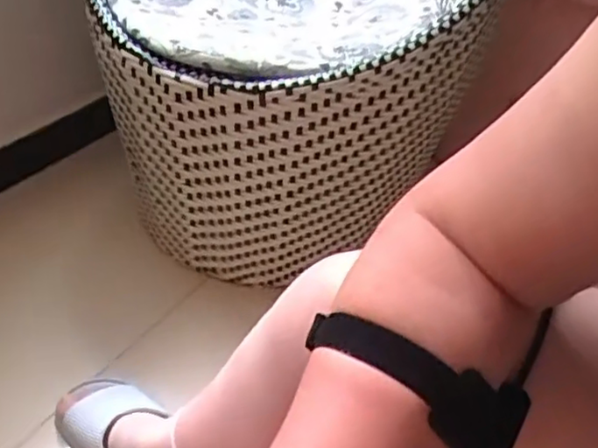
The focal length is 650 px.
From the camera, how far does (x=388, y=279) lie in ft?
1.097

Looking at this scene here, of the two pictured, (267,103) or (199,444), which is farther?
(267,103)

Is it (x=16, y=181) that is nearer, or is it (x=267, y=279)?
(x=267, y=279)

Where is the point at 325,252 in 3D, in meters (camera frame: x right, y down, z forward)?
(0.039, 0.042, 0.973)

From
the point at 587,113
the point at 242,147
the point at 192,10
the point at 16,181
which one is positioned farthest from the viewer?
the point at 16,181

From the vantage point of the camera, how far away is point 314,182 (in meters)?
0.862

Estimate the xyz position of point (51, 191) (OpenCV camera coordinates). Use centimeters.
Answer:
(-51.1, -6.8, 131.4)

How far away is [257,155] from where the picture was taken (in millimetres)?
819

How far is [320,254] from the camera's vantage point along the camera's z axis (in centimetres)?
97.1

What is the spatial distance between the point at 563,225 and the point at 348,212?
24.94 inches

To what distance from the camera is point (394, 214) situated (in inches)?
14.67

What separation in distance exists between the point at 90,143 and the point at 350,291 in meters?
1.074

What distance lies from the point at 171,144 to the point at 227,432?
1.361 ft

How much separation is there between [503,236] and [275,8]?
77.3 centimetres

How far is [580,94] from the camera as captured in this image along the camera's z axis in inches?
10.92

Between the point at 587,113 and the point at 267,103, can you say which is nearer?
the point at 587,113

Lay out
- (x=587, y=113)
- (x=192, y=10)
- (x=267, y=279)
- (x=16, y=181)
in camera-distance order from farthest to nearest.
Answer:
(x=16, y=181)
(x=267, y=279)
(x=192, y=10)
(x=587, y=113)

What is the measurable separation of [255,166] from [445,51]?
0.888ft

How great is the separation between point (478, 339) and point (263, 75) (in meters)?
0.507

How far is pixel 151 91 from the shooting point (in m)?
0.813

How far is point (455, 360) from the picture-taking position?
0.322 meters

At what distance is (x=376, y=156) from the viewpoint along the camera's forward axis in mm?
859

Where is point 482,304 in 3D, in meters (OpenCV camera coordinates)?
(0.090, 0.040, 0.323)
